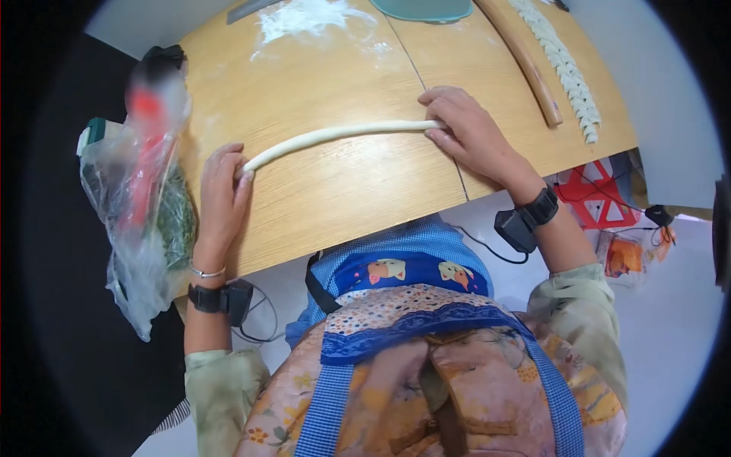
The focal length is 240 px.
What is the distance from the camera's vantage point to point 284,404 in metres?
0.149

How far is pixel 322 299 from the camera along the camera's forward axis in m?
0.387

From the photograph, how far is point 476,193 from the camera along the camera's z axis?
11.70 inches

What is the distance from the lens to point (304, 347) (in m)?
0.208

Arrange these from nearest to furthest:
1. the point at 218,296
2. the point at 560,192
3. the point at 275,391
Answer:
the point at 275,391
the point at 218,296
the point at 560,192

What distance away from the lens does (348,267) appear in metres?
0.414

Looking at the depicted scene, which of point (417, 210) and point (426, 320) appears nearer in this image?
point (426, 320)

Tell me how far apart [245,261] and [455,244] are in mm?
395

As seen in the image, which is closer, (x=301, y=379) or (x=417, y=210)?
(x=301, y=379)

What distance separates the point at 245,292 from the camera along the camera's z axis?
0.285 meters

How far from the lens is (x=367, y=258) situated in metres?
0.420

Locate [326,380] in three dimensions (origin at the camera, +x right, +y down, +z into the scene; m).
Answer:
(-0.042, 0.127, 0.171)

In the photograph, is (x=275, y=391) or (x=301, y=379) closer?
(x=275, y=391)

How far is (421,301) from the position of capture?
0.821 ft

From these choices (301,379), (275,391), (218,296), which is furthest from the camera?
(218,296)

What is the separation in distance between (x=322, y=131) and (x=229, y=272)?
0.833ft

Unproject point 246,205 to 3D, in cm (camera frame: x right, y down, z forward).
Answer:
(-18.4, -4.0, 29.7)

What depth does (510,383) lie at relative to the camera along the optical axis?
0.128 m

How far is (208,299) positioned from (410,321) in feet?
0.872

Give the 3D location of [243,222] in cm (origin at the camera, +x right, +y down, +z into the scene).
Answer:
(-19.5, -1.6, 30.7)

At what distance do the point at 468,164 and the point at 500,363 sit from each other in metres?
0.227

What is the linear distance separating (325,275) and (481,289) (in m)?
0.286
